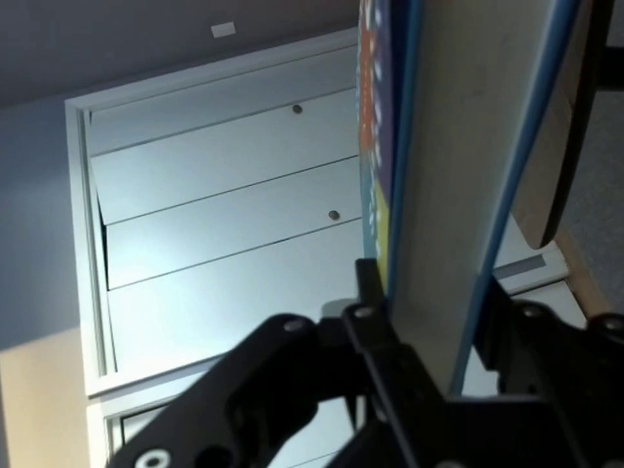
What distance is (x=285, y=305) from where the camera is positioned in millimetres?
2132

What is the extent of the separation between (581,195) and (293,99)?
5.975 feet

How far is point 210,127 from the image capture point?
2.585 meters

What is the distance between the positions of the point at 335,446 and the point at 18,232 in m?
1.799

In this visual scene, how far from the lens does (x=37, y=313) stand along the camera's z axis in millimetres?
2193

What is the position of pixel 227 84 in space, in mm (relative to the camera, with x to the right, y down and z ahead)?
(-475, -840, 2710)

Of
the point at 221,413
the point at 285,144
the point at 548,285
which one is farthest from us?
the point at 285,144

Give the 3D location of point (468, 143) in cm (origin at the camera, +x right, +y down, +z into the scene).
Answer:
(3.6, -2.1, 10.8)

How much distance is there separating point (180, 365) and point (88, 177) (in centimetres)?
111.6

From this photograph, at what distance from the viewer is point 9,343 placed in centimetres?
214.2

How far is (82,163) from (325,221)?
128.4 cm

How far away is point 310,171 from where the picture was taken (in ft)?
7.994

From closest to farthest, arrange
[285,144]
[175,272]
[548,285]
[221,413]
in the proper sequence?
[221,413], [548,285], [175,272], [285,144]

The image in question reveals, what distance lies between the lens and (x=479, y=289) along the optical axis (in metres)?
0.129

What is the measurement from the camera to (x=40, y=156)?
2.542 meters

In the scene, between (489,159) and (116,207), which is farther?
(116,207)

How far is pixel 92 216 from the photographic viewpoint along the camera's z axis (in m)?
2.372

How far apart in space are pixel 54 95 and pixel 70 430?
174.8 centimetres

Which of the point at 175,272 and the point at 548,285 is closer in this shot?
the point at 548,285

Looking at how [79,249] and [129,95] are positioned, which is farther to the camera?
[129,95]

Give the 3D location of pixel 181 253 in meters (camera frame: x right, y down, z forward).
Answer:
(-0.610, 0.093, 2.268)

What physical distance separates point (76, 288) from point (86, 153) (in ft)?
2.426

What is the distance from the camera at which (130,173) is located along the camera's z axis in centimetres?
247.4
